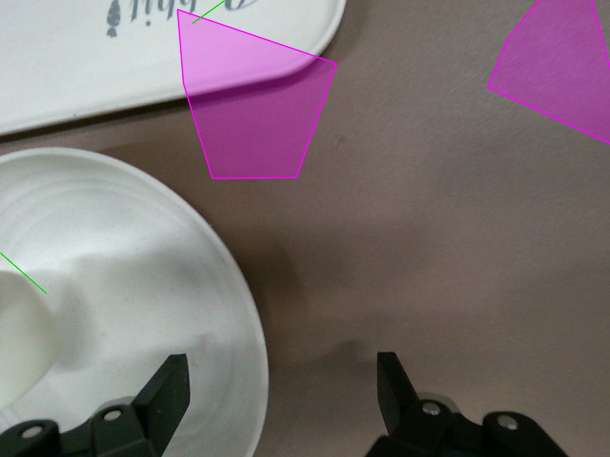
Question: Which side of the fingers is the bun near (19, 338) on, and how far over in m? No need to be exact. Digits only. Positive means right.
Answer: -0.13

